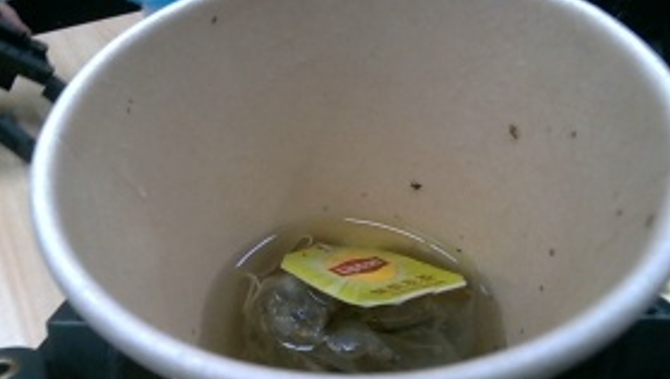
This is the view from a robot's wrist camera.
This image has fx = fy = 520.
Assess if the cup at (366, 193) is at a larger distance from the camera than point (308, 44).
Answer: yes
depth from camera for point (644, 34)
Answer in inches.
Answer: approx. 79 inches
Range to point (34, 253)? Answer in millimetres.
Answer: approx. 328 millimetres
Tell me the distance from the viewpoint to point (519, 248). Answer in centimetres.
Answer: approx. 10 centimetres
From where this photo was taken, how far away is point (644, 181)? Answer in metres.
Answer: approx. 0.07 metres
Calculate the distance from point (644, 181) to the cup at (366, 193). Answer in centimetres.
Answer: approx. 7 centimetres
